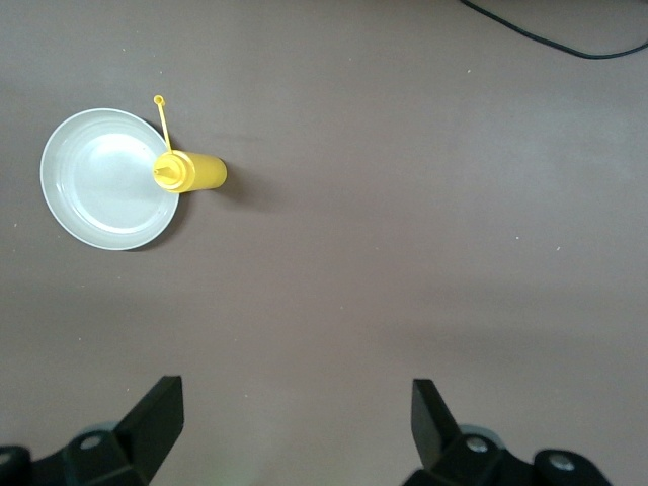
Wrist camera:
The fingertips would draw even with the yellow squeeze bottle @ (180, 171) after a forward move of 27 cm.
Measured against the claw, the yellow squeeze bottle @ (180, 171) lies left.
